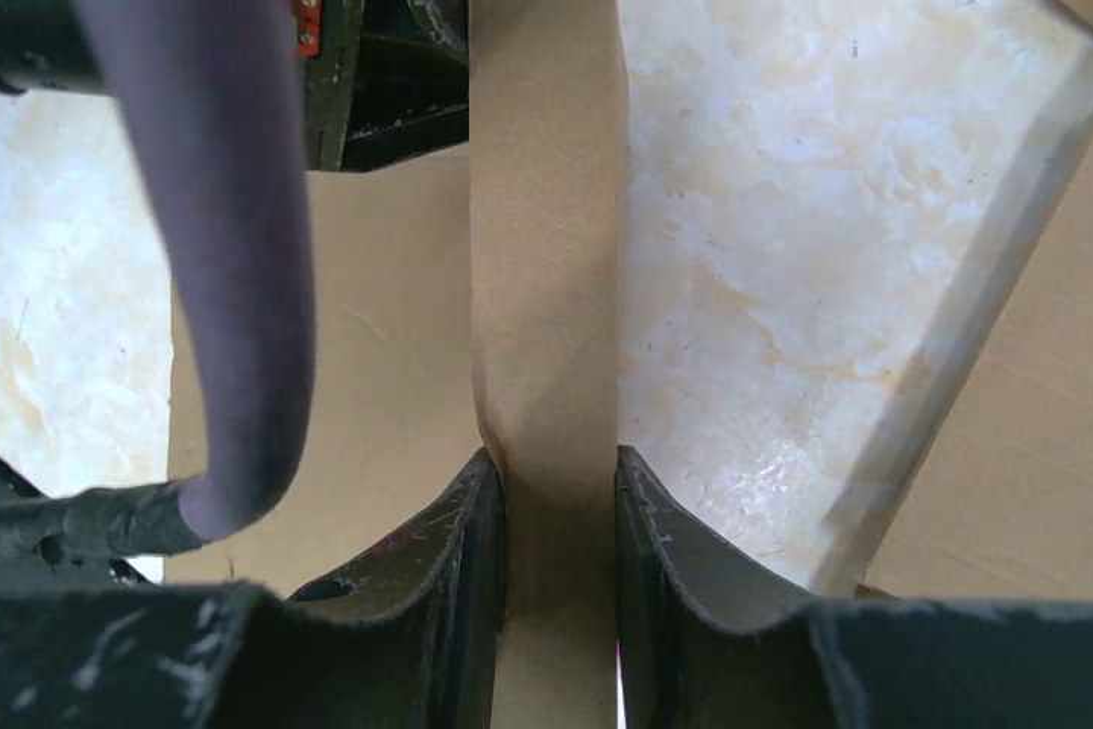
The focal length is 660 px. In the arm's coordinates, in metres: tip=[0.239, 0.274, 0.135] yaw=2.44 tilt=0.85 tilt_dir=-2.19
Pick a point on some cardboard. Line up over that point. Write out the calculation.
Cardboard: pixel (1063, 504)
Going straight down, the gripper lands at: (561, 459)
Offset right in the picture ≈ 0.163 m
Offset up in the picture ≈ -0.027 m
Picture right, in the arm's axes = (cos(yaw), sin(yaw)) = (cos(2.44), sin(2.44)) = (-0.764, 0.645)
Picture up, in the arm's axes = (-sin(yaw), cos(yaw)) = (-0.645, -0.764)
Move = offset right × picture right + offset up × picture up = 0.163 × (-0.764, 0.645) + (-0.027) × (-0.645, -0.764) = (-0.107, 0.126) m
Target = tip + move = (0.239, 0.274) + (-0.107, 0.126) = (0.132, 0.400) m
Length of the move = √((-0.107)² + 0.126²) = 0.165 m
Lined up before moving (within 0.02 m)? 0.165 ≥ 0.02, so no
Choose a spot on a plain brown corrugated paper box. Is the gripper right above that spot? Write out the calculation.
Plain brown corrugated paper box: pixel (442, 330)
Going straight down, the gripper lands at: (561, 459)
Offset right in the picture ≈ -0.059 m
Offset up in the picture ≈ 0.033 m
Picture right, in the arm's axes = (cos(yaw), sin(yaw)) = (cos(2.44), sin(2.44)) = (-0.764, 0.645)
Picture up, in the arm's axes = (-sin(yaw), cos(yaw)) = (-0.645, -0.764)
Move = offset right × picture right + offset up × picture up = -0.059 × (-0.764, 0.645) + 0.033 × (-0.645, -0.764) = (0.024, -0.063) m
Target = tip + move = (0.239, 0.274) + (0.024, -0.063) = (0.263, 0.211) m
Length of the move = √(0.024² + (-0.063)²) = 0.067 m
Lined up (within 0.02 m)? 0.067 ≥ 0.02, so no
